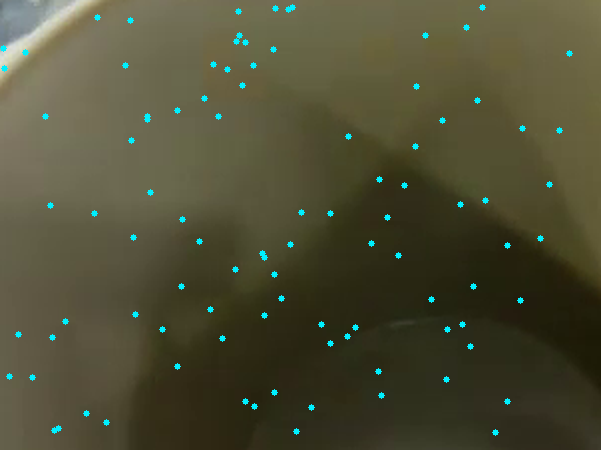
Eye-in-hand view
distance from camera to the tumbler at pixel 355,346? 15.3 cm
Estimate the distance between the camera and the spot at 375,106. 12.0 cm
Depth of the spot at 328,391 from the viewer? 15.2 cm
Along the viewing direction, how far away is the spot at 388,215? 13.4 cm
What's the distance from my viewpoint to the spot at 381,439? 15.3 cm
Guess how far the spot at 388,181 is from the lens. 12.9 cm
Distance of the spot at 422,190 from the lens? 13.0 cm
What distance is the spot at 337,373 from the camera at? 15.3 cm
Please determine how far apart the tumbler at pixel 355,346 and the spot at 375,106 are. 5.6 cm
